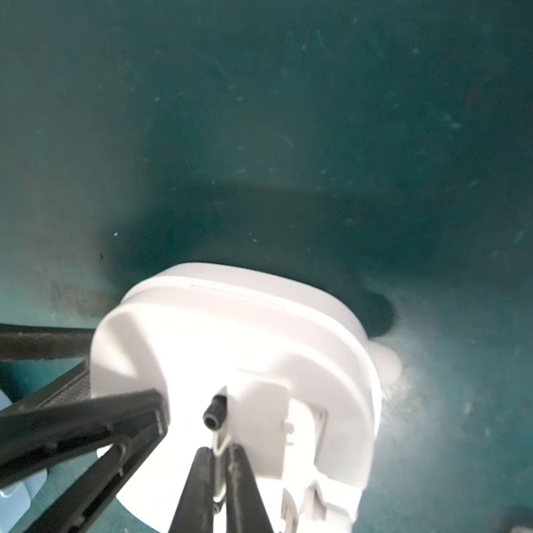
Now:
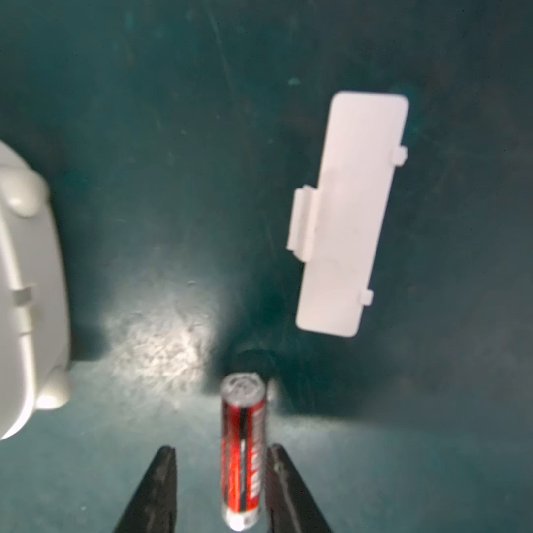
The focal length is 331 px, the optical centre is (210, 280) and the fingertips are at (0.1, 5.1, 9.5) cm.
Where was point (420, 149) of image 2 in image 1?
out of view
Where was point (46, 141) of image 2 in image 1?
[380, 301]
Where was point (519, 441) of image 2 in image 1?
out of view
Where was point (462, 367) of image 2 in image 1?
out of view
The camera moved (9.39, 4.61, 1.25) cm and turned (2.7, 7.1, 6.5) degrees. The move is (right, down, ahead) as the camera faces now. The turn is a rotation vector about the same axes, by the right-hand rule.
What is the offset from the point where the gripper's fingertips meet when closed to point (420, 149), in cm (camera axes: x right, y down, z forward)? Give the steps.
Same point in image 1: out of view, so can't triangulate
Estimated depth ≈ 8.2 cm
Right of the camera ≈ 5.2 cm
Down from the camera ≈ -3.0 cm
From the fingertips = (right, down, depth) - fingertips = (5.2, -3.0, 8.2) - (0.1, 5.1, 9.5) = (5.1, -8.1, -1.3) cm
Between the fingers? no
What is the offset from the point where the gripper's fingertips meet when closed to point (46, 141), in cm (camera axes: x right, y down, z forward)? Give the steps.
Same point in image 1: (380, 301)
Lens distortion: small
With the camera's turn undone = (380, 301) rotated by (-2.7, -7.1, -6.5) degrees = (334, 299)
Shift in x = 334 - 46 = 288 px
Pixels from centre = 334 - 210 = 124 px
Depth = (focal length · move right - pixels from centre · move ahead) / shift = (331 · 9.39 - 124 · 1.25) / 288 = (3108.09 - 155) / 288 = 2953.09 / 288 = 10.3 cm
Right of the camera ≈ -5.1 cm
Down from the camera ≈ -4.1 cm
From the fingertips = (right, down, depth) - fingertips = (-5.1, -4.1, 10.3) - (0.1, 5.1, 9.5) = (-5.2, -9.2, 0.8) cm
Between the fingers? no
